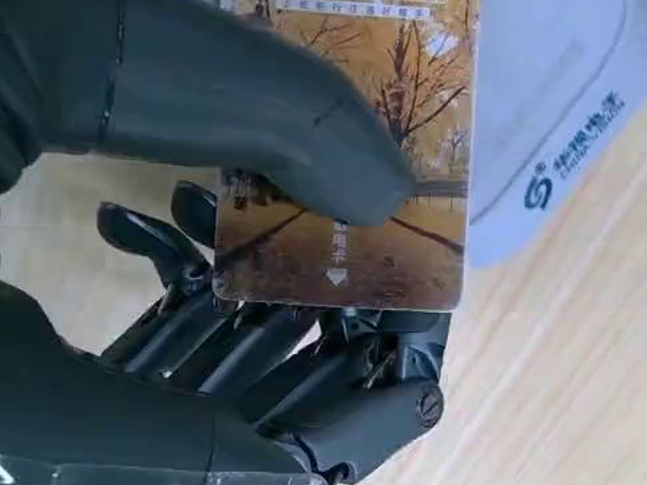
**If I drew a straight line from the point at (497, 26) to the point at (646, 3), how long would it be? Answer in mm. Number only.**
35

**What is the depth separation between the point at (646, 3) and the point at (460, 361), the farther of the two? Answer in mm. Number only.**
66

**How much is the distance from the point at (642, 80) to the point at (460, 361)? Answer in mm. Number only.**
107

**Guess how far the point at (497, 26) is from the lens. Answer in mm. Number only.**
142

